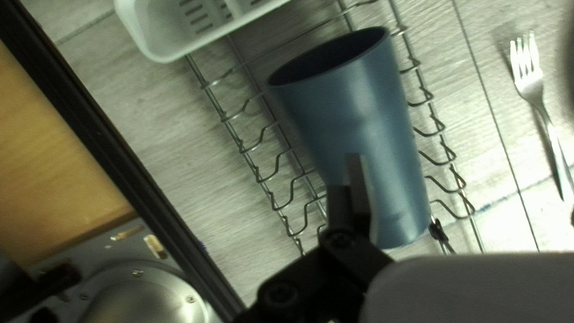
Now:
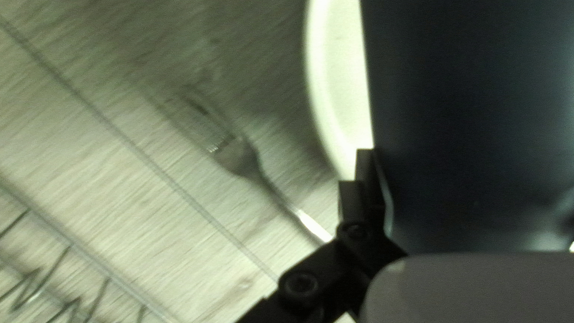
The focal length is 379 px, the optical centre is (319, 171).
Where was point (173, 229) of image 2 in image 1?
[471, 126]
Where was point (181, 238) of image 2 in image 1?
[474, 134]
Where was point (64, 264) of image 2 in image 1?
hidden
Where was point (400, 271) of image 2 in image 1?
on the gripper
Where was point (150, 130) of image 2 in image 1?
[487, 56]
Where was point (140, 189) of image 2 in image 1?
[465, 94]
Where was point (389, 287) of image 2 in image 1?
on the gripper
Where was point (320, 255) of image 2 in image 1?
on the gripper
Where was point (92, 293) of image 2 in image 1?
hidden
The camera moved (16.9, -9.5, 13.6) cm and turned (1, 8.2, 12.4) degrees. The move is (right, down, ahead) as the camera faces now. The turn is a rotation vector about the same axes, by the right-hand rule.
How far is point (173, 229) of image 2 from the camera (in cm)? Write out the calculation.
Same point in image 1: (471, 126)
Lens distortion: small
Corrected for the turn = (471, 126) rotated by (-1, -8.2, -12.4) degrees = (399, 110)
Disparity in x = 399 - 173 = 226 px
Pixels from centre = 399 - 319 = 80 px
Depth = (focal length × move right - pixels from centre × move ahead) / disparity = (379 × 16.9 - 80 × 13.6) / 226 = (6405.1 - 1088) / 226 = 5317.1 / 226 = 23.5 cm
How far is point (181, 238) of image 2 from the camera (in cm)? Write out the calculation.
Same point in image 1: (474, 134)
Lens distortion: small
Corrected for the turn = (474, 134) rotated by (-1, -8.2, -12.4) degrees = (404, 117)
Disparity in x = 404 - 181 = 223 px
Pixels from centre = 404 - 319 = 85 px
Depth = (focal length × move right - pixels from centre × move ahead) / disparity = (379 × 16.9 - 85 × 13.6) / 223 = (6405.1 - 1156) / 223 = 5249.1 / 223 = 23.5 cm
